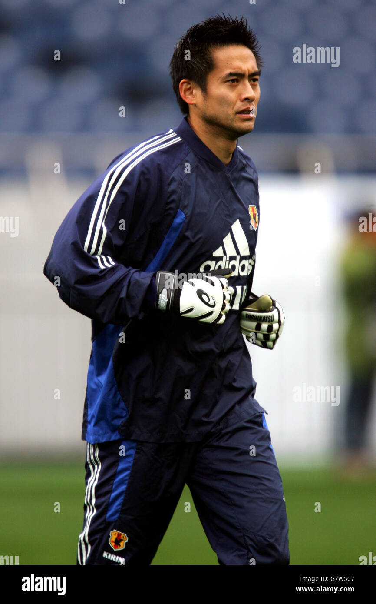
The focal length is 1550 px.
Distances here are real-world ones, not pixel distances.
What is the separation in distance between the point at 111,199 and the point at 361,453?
6561mm

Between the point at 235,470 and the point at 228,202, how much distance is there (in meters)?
0.86

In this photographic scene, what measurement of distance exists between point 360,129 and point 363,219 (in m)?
9.29

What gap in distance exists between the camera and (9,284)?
11.1 metres

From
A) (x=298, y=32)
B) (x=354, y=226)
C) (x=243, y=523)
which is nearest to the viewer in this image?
(x=243, y=523)

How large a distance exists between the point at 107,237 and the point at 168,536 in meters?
3.94

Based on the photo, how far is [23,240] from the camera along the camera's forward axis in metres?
11.2

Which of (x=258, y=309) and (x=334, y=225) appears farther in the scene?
(x=334, y=225)

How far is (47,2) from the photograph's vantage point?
22875 millimetres

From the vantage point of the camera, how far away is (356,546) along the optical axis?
7523 millimetres

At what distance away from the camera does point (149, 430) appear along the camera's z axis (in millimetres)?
4500

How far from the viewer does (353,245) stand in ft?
35.8

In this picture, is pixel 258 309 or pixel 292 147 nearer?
pixel 258 309

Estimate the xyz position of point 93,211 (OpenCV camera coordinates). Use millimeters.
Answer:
(-269, -257, 4426)

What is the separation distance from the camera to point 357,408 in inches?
422

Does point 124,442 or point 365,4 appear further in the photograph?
point 365,4

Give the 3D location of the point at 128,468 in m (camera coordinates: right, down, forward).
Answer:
(-0.17, 0.48, 4.47)

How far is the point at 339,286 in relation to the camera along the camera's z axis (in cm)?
1102

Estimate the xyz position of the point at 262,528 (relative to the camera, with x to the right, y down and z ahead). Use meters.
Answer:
(0.21, 0.63, 4.35)

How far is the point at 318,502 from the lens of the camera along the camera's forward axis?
921 cm

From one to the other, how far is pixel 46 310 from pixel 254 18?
38.1 feet

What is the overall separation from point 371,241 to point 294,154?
3.57 feet

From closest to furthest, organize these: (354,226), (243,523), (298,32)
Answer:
(243,523) → (354,226) → (298,32)
